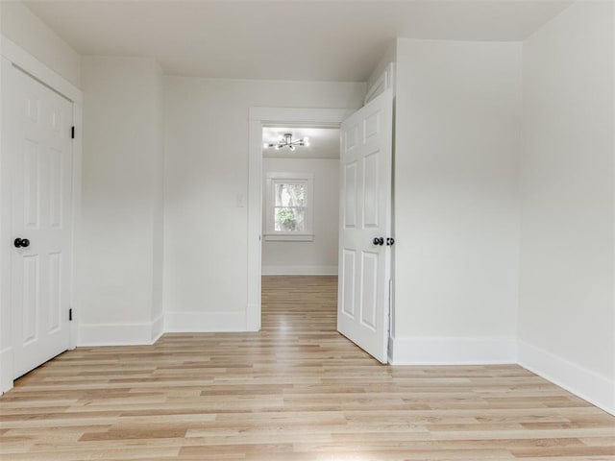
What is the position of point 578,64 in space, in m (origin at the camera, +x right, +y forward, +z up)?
(1.65, 2.20, 1.01)

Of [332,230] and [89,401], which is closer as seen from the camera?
[89,401]

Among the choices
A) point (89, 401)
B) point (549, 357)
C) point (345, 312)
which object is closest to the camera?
point (89, 401)

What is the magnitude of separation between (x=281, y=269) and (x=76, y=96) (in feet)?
16.6

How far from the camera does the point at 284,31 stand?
2.53 m

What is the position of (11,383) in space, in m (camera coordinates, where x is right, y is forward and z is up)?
(-1.78, 2.17, -0.92)

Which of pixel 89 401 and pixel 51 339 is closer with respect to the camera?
pixel 89 401

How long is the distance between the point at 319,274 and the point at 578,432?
5.77 meters

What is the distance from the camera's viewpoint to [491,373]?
2490 millimetres

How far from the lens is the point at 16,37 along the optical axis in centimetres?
221

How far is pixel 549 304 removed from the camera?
2420 mm

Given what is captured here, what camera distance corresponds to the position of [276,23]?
2.44 m

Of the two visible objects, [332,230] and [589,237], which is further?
[332,230]

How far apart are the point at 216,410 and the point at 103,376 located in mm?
960

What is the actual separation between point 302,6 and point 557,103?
176 centimetres

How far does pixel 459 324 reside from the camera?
2691mm

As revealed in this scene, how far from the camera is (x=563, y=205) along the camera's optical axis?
7.50 feet

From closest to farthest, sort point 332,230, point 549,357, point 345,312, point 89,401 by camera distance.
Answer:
point 89,401 < point 549,357 < point 345,312 < point 332,230

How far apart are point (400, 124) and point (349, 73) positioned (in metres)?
0.90

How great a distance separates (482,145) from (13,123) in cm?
313

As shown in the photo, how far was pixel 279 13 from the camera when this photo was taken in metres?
2.32

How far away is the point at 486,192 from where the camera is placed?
106 inches

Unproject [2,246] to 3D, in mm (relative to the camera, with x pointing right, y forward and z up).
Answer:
(-1781, 2113, -93)
